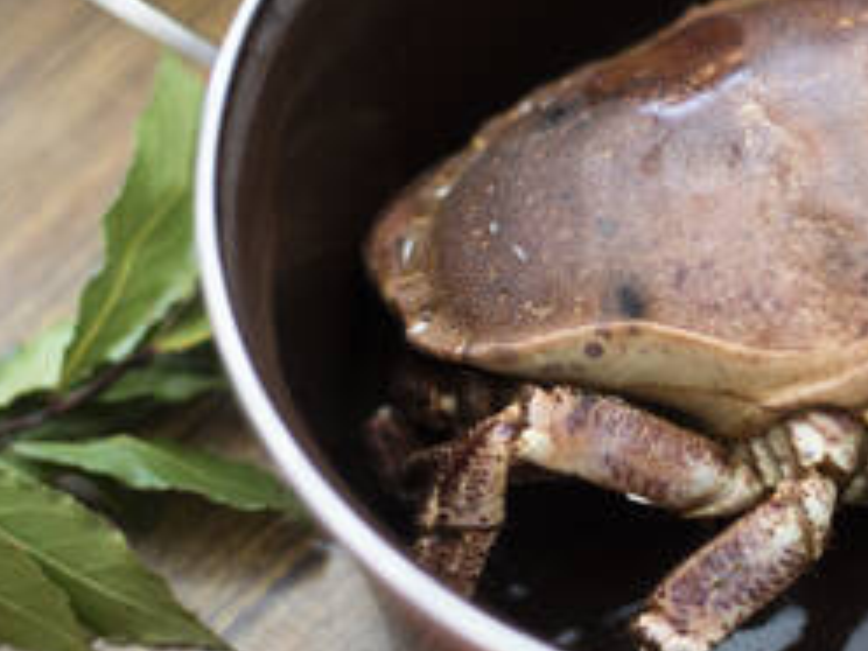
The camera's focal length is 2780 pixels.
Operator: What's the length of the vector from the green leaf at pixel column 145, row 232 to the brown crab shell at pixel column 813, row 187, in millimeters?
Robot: ~123 millimeters
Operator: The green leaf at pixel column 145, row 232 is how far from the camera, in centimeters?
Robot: ~51 centimeters
